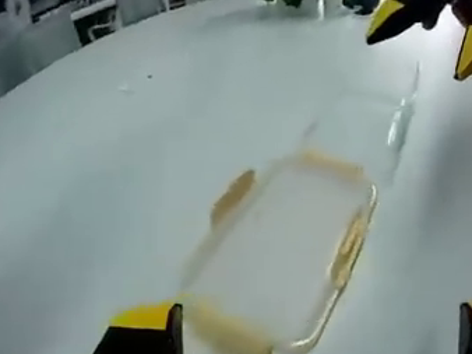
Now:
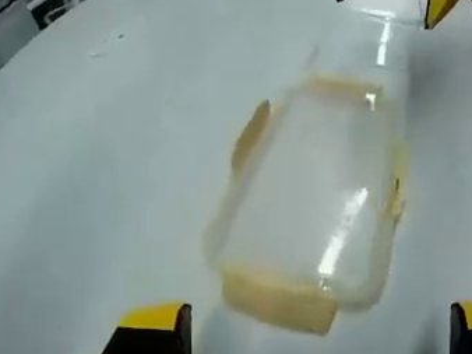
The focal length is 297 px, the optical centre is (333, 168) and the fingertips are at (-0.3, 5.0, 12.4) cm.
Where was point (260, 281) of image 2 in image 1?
[219, 317]
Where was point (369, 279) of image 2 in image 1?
[308, 329]
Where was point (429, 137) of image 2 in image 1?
[403, 217]
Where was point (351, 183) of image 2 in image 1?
[311, 251]
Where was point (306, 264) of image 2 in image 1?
[258, 309]
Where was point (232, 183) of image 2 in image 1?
[210, 232]
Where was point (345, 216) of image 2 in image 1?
[301, 277]
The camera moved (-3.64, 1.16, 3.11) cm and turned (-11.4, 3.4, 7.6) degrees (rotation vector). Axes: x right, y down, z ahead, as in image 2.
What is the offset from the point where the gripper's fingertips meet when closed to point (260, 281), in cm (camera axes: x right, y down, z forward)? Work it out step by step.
Same point in image 1: (219, 317)
Lens distortion: too large to triangulate
Estimated depth ≈ 15.7 cm
Right of the camera ≈ -4.2 cm
Down from the camera ≈ 6.4 cm
From the fingertips = (right, down, depth) − fingertips = (-4.2, 6.4, 15.7) − (-0.3, 5.0, 12.4) = (-3.9, 1.4, 3.3) cm
Between the fingers? no
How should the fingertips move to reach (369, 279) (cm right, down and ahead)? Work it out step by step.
Same point in image 1: (308, 329)
Lens distortion: noticeable, but triangulation still works here
With the camera's turn undone = (308, 329) rotated by (11.4, -3.4, -7.6) degrees = (309, 263)
Shift in x = 309 − 369 = -60 px
Pixels from centre = 309 − 333 = -24 px
Depth = (focal length × move right − pixels from centre × move ahead) ÷ shift = (297 × (-3.64) − (-24) × 3.11) ÷ (-60) = (-1081.08 − (-74.64)) ÷ (-60) = -1006.44 ÷ (-60) = 16.8 cm
Right of the camera ≈ 2.1 cm
Down from the camera ≈ 6.6 cm
From the fingertips = (right, down, depth) − fingertips = (2.1, 6.6, 16.8) − (-0.3, 5.0, 12.4) = (2.4, 1.6, 4.4) cm
Between the fingers? no
